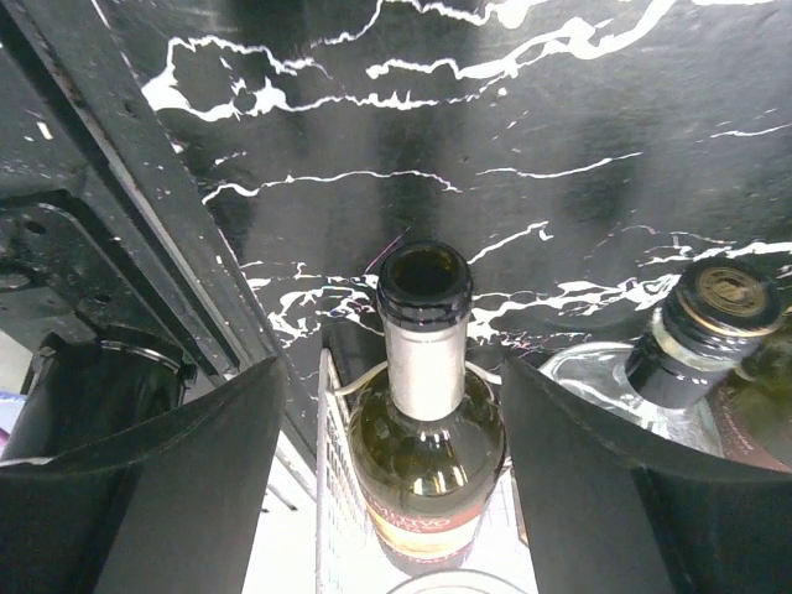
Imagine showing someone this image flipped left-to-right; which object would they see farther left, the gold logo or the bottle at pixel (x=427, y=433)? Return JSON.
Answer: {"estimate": "the gold logo"}
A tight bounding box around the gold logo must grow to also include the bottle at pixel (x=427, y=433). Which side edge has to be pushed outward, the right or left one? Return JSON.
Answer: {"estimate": "left"}
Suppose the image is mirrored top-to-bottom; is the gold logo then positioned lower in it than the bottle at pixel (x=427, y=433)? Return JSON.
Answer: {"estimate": "yes"}
